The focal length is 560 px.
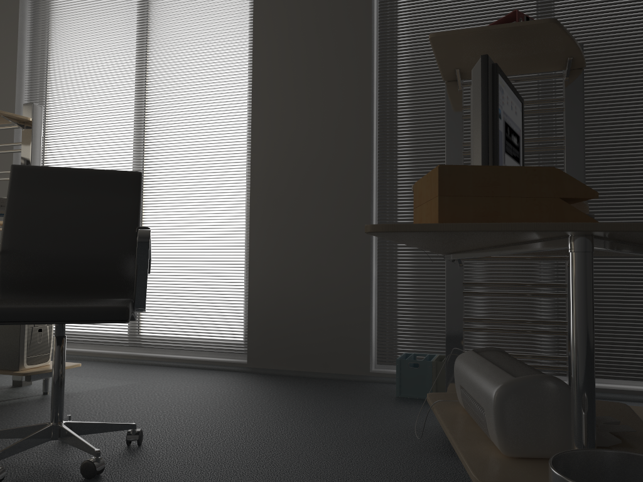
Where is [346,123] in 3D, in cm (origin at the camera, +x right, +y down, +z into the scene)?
(15, -72, 342)

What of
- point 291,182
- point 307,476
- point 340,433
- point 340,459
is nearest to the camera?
point 307,476

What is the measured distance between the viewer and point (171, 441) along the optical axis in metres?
2.09

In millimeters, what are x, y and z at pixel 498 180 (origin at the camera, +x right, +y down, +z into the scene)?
(334, -115, 1053)

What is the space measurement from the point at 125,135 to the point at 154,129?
0.85 feet

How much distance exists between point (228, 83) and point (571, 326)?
3184 mm

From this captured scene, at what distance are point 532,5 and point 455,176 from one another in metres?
2.63

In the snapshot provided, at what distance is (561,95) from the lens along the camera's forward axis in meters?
3.10

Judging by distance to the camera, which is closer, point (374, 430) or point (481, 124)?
point (481, 124)

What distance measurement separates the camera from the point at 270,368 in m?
3.48

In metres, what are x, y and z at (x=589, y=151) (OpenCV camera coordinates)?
(1.46, -0.49, 3.03)

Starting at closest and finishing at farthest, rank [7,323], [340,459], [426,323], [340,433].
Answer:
[7,323] < [340,459] < [340,433] < [426,323]

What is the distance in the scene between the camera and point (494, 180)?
3.46 ft

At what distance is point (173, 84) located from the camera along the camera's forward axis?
12.9 feet

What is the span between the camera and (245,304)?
363 centimetres

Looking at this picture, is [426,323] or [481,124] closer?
[481,124]

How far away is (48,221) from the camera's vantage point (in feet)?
6.91

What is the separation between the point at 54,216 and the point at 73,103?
244 centimetres

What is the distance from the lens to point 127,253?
84.4 inches

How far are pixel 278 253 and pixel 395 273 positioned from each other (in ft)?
2.44

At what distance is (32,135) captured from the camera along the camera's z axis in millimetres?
3101

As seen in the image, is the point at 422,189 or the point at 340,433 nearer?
the point at 422,189

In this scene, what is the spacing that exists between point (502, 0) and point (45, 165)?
340 cm
